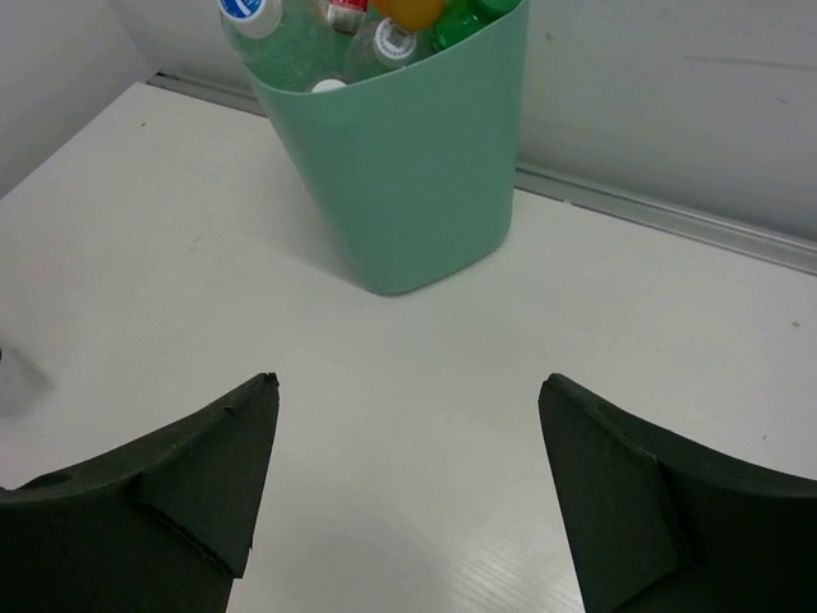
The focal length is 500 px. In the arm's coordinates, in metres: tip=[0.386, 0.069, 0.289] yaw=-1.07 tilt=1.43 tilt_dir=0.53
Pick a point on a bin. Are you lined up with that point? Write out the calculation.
Bin: pixel (404, 153)
Where the gripper would land, going straight down: (471, 543)
Error right in the image ≈ -0.021 m
Error up in the image ≈ 0.229 m
Image right, in the arm's axes = (cos(yaw), sin(yaw)) = (cos(-1.07), sin(-1.07)) = (0.480, -0.877)
Image up, in the arm's axes = (-sin(yaw), cos(yaw)) = (0.877, 0.480)
Move = error right · image right + error up · image up = -0.021 · (0.480, -0.877) + 0.229 · (0.877, 0.480) = (0.191, 0.128) m
Target = tip + move = (0.386, 0.069) + (0.191, 0.128) = (0.577, 0.197) m
Length of the move = √(0.191² + 0.128²) = 0.230 m
Lined up (within 0.02 m)? 0.230 ≥ 0.02, so no
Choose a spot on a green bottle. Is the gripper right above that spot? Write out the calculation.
Green bottle: pixel (464, 18)
Where the gripper would land, going straight down: (471, 543)
Error right in the image ≈ 0.030 m
Error up in the image ≈ 0.275 m
Image right, in the arm's axes = (cos(yaw), sin(yaw)) = (cos(-1.07), sin(-1.07)) = (0.480, -0.877)
Image up, in the arm's axes = (-sin(yaw), cos(yaw)) = (0.877, 0.480)
Move = error right · image right + error up · image up = 0.030 · (0.480, -0.877) + 0.275 · (0.877, 0.480) = (0.256, 0.106) m
Target = tip + move = (0.386, 0.069) + (0.256, 0.106) = (0.642, 0.175) m
Length of the move = √(0.256² + 0.106²) = 0.277 m
Lined up (within 0.02 m)? 0.277 ≥ 0.02, so no
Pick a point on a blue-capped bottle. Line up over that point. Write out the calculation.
Blue-capped bottle: pixel (285, 41)
Where the gripper would land, going straight down: (471, 543)
Error right in the image ≈ -0.088 m
Error up in the image ≈ 0.268 m
Image right, in the arm's axes = (cos(yaw), sin(yaw)) = (cos(-1.07), sin(-1.07)) = (0.480, -0.877)
Image up, in the arm's axes = (-sin(yaw), cos(yaw)) = (0.877, 0.480)
Move = error right · image right + error up · image up = -0.088 · (0.480, -0.877) + 0.268 · (0.877, 0.480) = (0.193, 0.206) m
Target = tip + move = (0.386, 0.069) + (0.193, 0.206) = (0.579, 0.275) m
Length of the move = √(0.193² + 0.206²) = 0.282 m
Lined up to begin with (within 0.02 m)? 0.282 ≥ 0.02, so no
